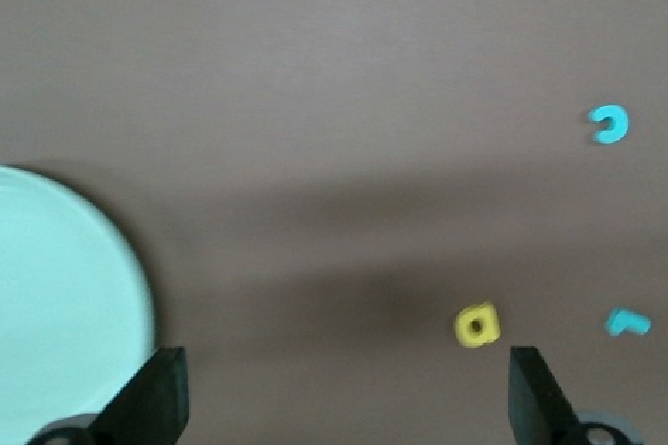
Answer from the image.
<question>Estimate how much forward motion is left before the fingertips draw level with the round shallow pale mint-green plate near 43,308.</question>
<answer>around 17 cm</answer>
<question>Is the round shallow pale mint-green plate near 43,308 to the gripper's left or to its right?</question>
<answer>left</answer>
